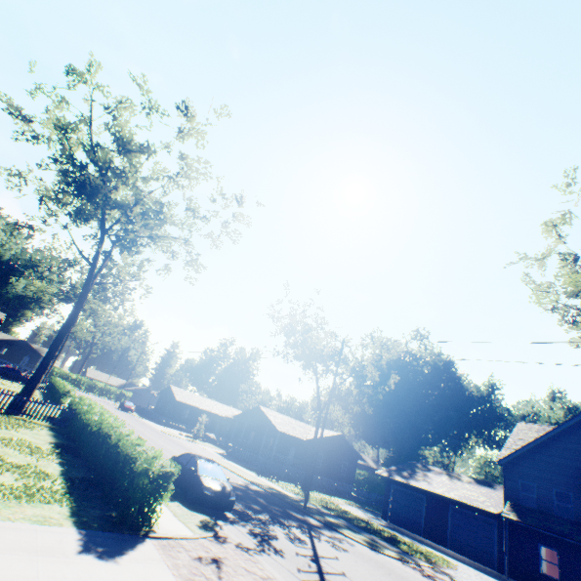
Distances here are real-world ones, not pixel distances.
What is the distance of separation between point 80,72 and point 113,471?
23.8 m

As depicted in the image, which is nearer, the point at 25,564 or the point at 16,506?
the point at 25,564

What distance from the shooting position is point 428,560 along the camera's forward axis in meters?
18.2

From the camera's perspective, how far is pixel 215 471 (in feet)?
49.4

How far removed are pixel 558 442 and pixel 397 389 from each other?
3425cm

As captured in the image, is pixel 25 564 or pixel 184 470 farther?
pixel 184 470

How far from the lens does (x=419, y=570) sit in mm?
15229

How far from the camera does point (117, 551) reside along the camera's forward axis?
776 centimetres

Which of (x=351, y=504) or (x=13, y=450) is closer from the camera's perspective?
(x=13, y=450)

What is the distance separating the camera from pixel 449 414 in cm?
5757

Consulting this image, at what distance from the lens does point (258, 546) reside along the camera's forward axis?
444 inches

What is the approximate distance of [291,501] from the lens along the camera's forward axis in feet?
71.8

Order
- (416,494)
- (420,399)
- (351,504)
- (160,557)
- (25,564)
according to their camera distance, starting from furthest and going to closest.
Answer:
(420,399) > (351,504) > (416,494) > (160,557) > (25,564)

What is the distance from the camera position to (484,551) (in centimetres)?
2313

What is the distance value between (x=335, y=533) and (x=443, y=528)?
1420cm

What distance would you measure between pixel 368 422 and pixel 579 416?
1361 inches

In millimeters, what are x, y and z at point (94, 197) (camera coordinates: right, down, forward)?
(-13738, -6496, 21884)

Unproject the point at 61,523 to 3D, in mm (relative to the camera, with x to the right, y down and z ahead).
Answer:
(-5872, 5981, 8200)

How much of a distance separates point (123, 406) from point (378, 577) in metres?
56.1

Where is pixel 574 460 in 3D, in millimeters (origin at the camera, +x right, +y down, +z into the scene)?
(19801, 11833, 21855)

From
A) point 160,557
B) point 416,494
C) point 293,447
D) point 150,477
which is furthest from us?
point 293,447

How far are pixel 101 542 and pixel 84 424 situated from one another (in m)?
12.1

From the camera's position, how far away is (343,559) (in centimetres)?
1313
